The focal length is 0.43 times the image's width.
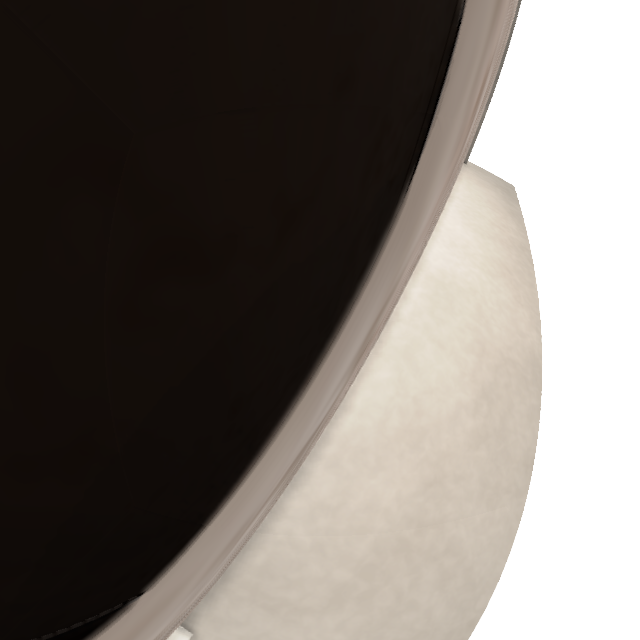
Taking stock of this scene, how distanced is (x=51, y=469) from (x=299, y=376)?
29.9 cm

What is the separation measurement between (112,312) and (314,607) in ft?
2.545

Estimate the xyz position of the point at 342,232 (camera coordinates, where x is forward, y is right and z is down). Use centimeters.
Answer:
(20.7, 1.8, -6.8)

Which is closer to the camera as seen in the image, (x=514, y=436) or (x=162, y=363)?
(x=162, y=363)

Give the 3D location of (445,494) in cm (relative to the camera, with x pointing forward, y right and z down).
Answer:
(61.4, 35.5, 49.3)

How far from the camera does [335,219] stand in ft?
0.587

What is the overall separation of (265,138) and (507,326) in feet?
4.259

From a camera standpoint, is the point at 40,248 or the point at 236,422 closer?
the point at 40,248

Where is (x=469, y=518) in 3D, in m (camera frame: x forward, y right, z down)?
(0.567, 0.431, 0.573)

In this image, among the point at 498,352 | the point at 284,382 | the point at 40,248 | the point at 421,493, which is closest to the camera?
the point at 40,248

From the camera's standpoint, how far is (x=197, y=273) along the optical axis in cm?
8.8

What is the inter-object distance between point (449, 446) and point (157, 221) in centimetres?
87.5

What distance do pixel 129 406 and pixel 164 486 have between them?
94 mm

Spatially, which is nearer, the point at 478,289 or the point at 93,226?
the point at 93,226

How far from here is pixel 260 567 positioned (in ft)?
1.506

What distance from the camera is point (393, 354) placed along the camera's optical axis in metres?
0.881

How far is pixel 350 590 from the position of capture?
1.443 feet

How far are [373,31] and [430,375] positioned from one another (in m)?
0.901

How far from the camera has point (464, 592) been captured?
1.373 ft

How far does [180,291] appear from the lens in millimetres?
84

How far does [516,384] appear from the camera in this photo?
2.833ft

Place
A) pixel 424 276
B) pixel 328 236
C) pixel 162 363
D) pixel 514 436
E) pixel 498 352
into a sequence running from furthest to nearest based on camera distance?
pixel 424 276
pixel 498 352
pixel 514 436
pixel 328 236
pixel 162 363

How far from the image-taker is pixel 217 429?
0.174 metres
